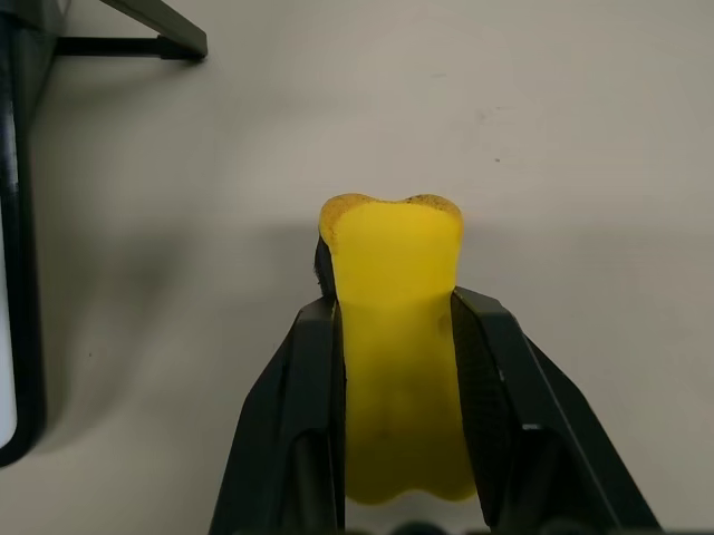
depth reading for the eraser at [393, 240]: 9.6cm
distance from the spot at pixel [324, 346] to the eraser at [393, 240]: 3.3cm
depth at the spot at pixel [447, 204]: 10.2cm
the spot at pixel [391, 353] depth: 9.2cm
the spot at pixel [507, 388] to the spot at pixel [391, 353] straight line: 3.1cm
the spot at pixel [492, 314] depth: 8.0cm
